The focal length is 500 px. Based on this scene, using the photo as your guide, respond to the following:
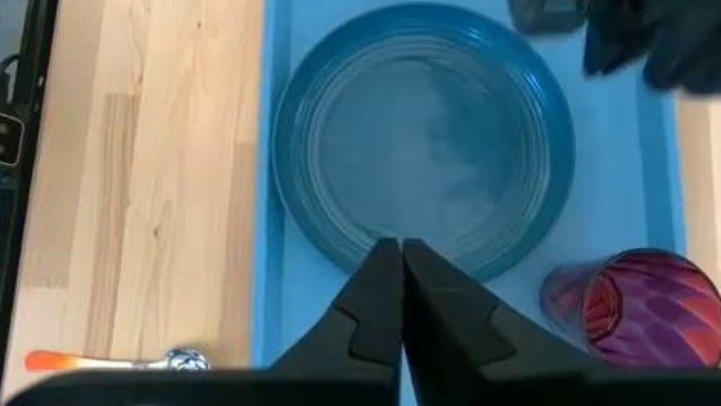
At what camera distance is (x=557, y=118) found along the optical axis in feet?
1.380

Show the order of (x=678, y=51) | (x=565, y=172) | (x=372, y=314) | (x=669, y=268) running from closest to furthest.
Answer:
(x=372, y=314), (x=678, y=51), (x=669, y=268), (x=565, y=172)

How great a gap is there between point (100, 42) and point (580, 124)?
0.452m

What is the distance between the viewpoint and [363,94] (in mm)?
442

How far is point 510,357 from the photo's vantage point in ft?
0.202

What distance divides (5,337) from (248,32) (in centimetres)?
34.8

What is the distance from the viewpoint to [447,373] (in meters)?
0.071

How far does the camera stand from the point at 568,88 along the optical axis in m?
0.443

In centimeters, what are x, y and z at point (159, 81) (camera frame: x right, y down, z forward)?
(-18.8, -11.3, 45.2)

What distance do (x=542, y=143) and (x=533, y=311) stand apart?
14.2 cm

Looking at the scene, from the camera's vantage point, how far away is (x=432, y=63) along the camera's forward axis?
0.443 m

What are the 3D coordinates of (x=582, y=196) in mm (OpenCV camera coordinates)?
(190, -6, 432)

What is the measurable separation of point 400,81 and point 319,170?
0.108 metres

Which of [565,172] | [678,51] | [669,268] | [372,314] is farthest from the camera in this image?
[565,172]

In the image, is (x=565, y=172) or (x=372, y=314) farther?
(x=565, y=172)

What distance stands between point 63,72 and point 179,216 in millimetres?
184

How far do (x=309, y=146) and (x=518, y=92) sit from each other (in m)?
0.187

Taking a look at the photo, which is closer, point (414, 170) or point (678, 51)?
point (678, 51)

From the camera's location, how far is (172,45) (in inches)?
17.96

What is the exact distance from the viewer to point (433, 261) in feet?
0.315

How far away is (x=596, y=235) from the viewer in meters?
0.428

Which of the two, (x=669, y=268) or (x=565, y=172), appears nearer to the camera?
(x=669, y=268)

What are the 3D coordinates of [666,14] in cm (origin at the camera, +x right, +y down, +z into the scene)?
(15.7, -9.7, 25.4)
